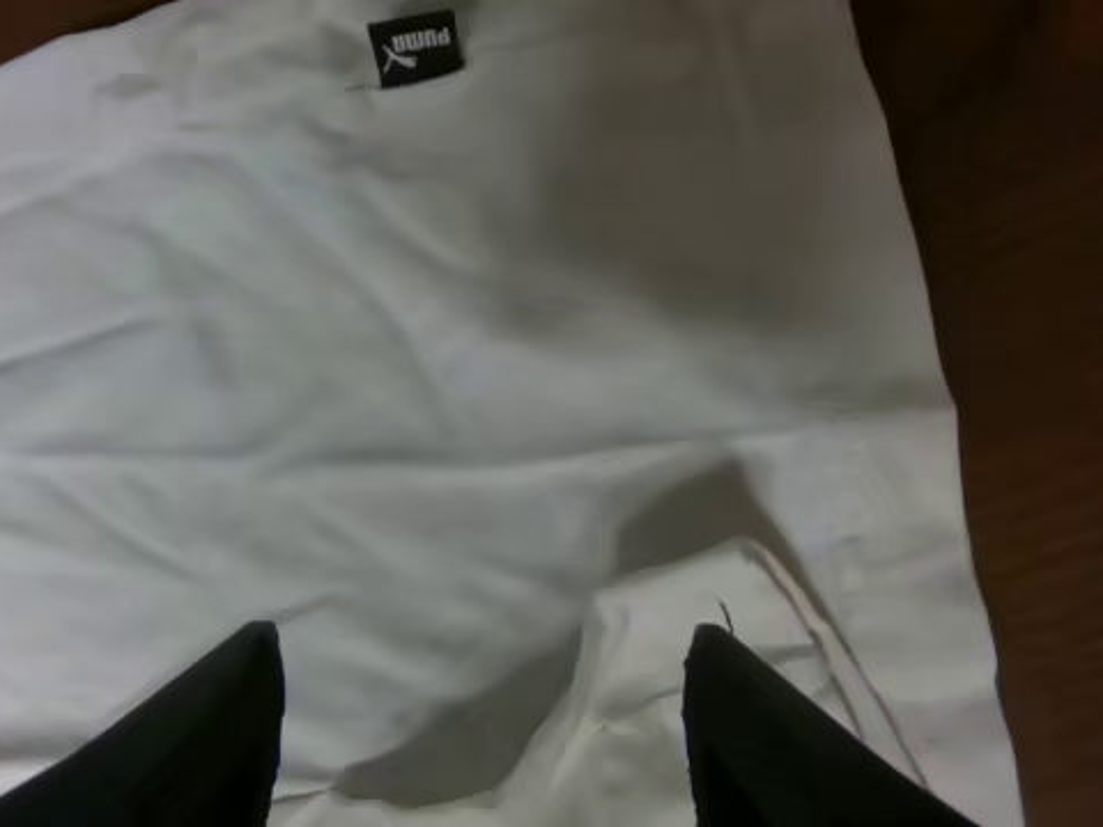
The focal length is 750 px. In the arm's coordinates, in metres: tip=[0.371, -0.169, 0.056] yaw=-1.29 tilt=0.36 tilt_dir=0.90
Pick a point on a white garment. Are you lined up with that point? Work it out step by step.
White garment: at (265, 341)
Going straight down, the gripper lands at: (554, 530)
Gap right in the picture ≈ -0.068 m
Gap up in the picture ≈ 0.039 m
Picture right, in the arm's axes = (cos(yaw), sin(yaw)) = (cos(-1.29), sin(-1.29)) = (0.277, -0.961)
Picture up, in the arm's axes = (-sin(yaw), cos(yaw)) = (0.961, 0.277)
Move = gap right × picture right + gap up × picture up = -0.068 × (0.277, -0.961) + 0.039 × (0.961, 0.277) = (0.019, 0.076) m
Goal = tip + move = (0.371, -0.169) + (0.019, 0.076) = (0.390, -0.093) m
Length of the move = √(0.019² + 0.076²) = 0.078 m
Lined up (within 0.02 m)? 0.078 ≥ 0.02, so no
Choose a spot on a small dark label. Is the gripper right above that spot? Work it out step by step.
Small dark label: at (417, 44)
Going straight down, the gripper lands at: (554, 530)
Gap right in the picture ≈ -0.029 m
Gap up in the picture ≈ 0.100 m
Picture right, in the arm's axes = (cos(yaw), sin(yaw)) = (cos(-1.29), sin(-1.29)) = (0.277, -0.961)
Picture up, in the arm's axes = (-sin(yaw), cos(yaw)) = (0.961, 0.277)
Move = gap right × picture right + gap up × picture up = -0.029 × (0.277, -0.961) + 0.100 × (0.961, 0.277) = (0.088, 0.056) m
Goal = tip + move = (0.371, -0.169) + (0.088, 0.056) = (0.459, -0.113) m
Length of the move = √(0.088² + 0.056²) = 0.104 m
Lined up (within 0.02 m)? 0.104 ≥ 0.02, so no
